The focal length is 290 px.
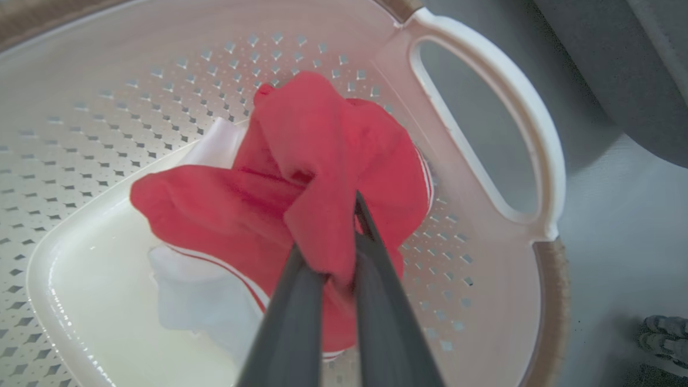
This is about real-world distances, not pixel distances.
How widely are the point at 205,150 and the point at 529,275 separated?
21.9 cm

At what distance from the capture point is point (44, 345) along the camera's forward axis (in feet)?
0.615

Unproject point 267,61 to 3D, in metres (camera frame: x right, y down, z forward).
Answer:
(-0.048, -0.083, 0.175)

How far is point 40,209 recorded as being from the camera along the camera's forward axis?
0.595 ft

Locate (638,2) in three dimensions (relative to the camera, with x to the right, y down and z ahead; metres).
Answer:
(0.227, -0.147, 0.197)

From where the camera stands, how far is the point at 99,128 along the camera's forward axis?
161mm

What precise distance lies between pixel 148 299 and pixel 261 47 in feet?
0.669

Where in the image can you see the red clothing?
[322,152]

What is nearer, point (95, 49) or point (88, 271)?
point (95, 49)

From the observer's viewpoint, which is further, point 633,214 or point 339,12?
point 633,214

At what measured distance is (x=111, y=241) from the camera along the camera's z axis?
217 mm

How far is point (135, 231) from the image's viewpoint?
0.721 ft

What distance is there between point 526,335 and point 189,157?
0.232m

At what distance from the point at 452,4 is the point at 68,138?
1.206ft

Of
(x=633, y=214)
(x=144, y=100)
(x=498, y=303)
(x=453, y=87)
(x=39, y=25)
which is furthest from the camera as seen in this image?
(x=633, y=214)

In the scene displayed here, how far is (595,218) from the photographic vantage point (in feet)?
1.096

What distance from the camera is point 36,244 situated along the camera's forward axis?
0.194 metres

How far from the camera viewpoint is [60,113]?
135 mm
